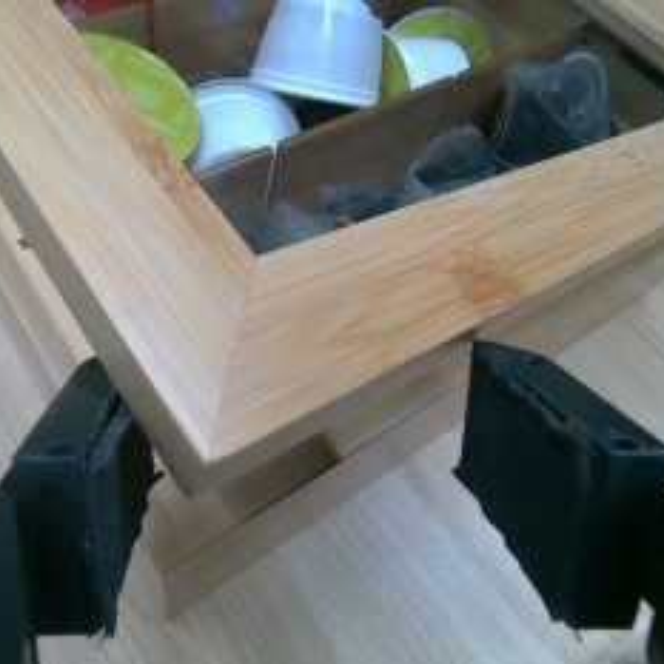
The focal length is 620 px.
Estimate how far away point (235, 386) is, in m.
0.077
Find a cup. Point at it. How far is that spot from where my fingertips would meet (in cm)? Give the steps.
Where the fingertips would meet: at (304, 378), depth ≈ 11.2 cm
Cup: at (320, 41), depth ≈ 19.9 cm
Forward = object depth - fingertip depth = 19.9 - 11.2 = 8.7 cm
Right of the fingertips ≈ 1.2 cm
Down from the fingertips ≈ -10.3 cm
Total distance = √(forward² + right² + down²) = √(8.7² + 1.2² + (-10.3)²) = 13.5 cm
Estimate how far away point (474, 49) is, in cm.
23.5
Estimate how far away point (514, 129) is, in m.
0.199
